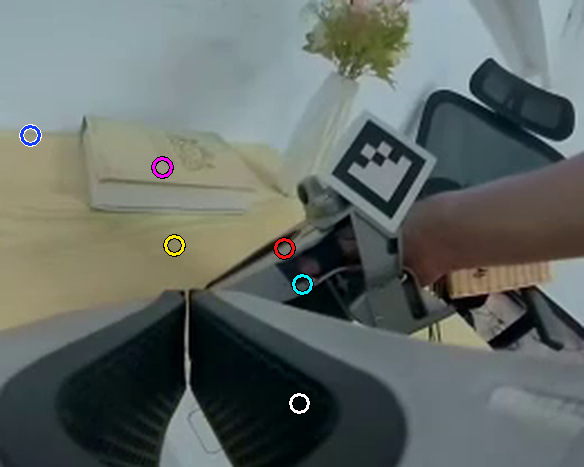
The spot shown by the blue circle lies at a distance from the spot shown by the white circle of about 47.6 centimetres.
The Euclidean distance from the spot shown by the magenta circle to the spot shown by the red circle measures 20.8 centimetres.
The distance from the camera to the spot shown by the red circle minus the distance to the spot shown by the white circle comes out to 19.3 centimetres.
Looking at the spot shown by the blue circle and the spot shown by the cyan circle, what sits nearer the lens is the spot shown by the cyan circle.
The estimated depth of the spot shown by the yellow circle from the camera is 37.2 centimetres.
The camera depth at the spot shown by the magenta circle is 38.5 centimetres.
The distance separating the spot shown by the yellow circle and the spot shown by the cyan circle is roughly 17.9 centimetres.
